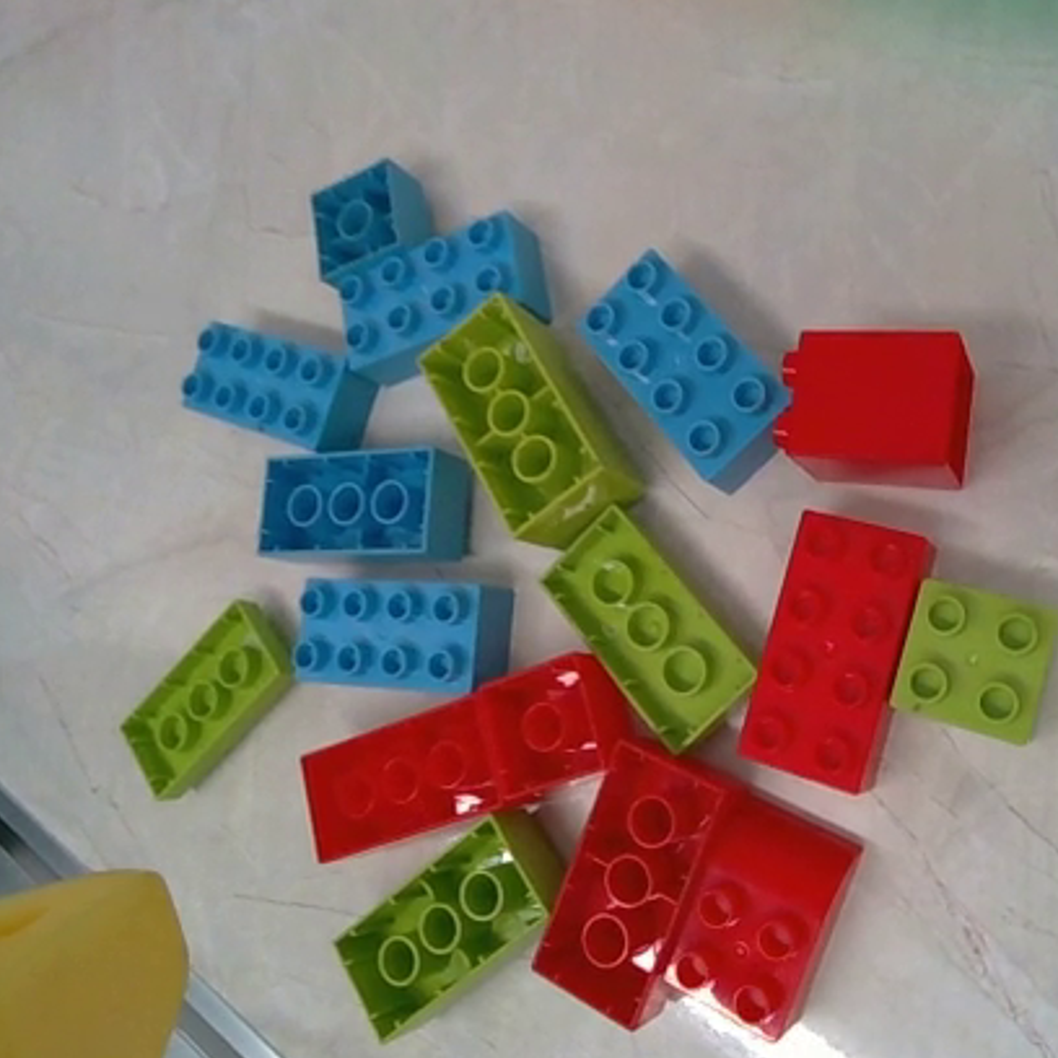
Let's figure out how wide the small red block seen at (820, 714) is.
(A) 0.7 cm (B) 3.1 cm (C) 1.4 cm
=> B
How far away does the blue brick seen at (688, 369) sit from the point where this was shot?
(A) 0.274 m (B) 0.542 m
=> A
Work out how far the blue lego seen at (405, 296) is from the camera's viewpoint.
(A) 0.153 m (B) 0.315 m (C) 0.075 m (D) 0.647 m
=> B
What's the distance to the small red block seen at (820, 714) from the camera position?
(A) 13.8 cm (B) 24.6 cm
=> B
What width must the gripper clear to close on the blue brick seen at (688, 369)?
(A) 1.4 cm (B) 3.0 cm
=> B
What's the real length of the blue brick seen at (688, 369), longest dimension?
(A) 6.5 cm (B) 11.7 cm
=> A
